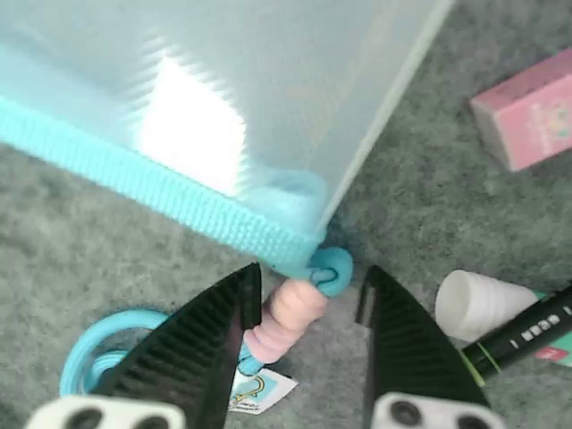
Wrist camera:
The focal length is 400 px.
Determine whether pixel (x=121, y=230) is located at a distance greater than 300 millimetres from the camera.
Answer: No.
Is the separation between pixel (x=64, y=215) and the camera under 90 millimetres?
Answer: No.
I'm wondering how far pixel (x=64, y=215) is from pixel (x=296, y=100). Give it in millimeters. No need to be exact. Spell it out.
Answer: Seventy-six millimetres.
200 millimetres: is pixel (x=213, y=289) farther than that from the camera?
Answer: No.
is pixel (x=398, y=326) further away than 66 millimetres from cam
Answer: Yes.
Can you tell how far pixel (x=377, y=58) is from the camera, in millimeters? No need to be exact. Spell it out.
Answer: Ninety-six millimetres.
